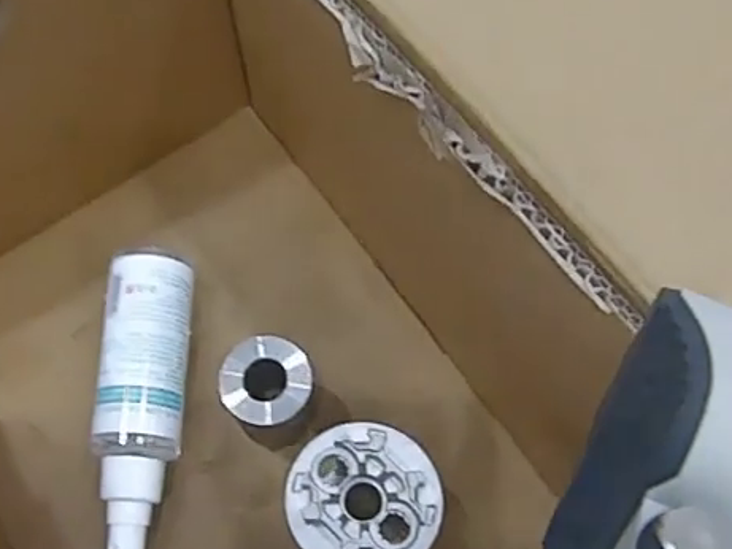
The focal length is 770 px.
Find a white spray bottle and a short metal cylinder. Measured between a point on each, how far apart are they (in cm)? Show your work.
White spray bottle: at (138, 360), depth ≈ 32.4 cm
Short metal cylinder: at (265, 381), depth ≈ 31.8 cm
Offset across the image ≈ 5.4 cm
Depth offset = 32.4 - 31.8 = 0.6 cm
Straight-line distance = sqrt(offset across the image^2 + depth offset^2) = sqrt(5.4^2 + 0.6^2) = 5.4 cm
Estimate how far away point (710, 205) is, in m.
0.203
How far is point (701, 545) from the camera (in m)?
0.071
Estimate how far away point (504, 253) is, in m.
0.241
